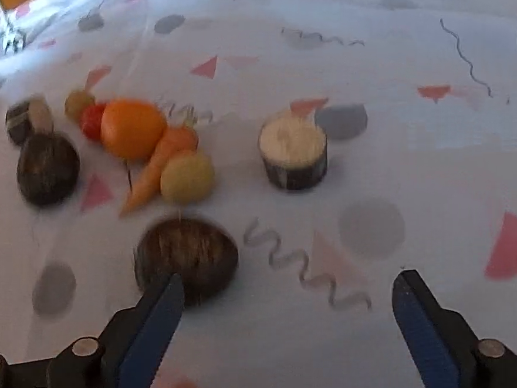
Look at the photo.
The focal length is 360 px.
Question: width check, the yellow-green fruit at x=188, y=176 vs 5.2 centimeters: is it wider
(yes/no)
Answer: No.

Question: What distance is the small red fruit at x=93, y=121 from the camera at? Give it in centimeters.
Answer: 20.9 centimeters.

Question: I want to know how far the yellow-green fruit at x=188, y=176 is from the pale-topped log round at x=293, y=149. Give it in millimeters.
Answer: 54 millimeters.

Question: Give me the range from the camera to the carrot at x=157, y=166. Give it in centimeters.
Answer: 18.8 centimeters.

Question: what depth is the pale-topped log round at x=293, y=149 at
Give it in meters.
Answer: 0.172 meters.

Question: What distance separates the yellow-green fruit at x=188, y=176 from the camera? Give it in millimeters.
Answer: 176 millimeters.

